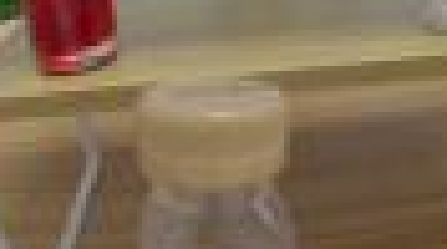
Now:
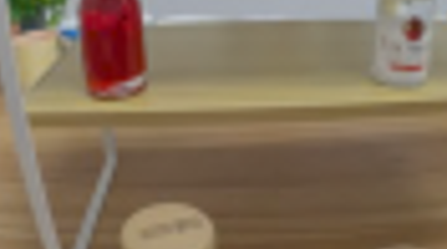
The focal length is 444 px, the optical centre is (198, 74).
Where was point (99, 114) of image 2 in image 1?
[54, 96]
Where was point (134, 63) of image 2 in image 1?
[98, 24]
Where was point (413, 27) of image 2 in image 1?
out of view
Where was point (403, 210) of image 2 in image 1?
out of view
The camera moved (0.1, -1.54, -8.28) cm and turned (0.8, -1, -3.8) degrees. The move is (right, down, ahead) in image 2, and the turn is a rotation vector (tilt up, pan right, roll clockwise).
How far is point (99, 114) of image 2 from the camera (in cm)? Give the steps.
Match in image 1: (54, 96)
Lens distortion: too large to triangulate
Depth by eye ≈ 25.2 cm
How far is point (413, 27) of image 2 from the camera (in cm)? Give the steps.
Match in image 1: out of view, so can't triangulate
Depth by eye ≈ 24.5 cm
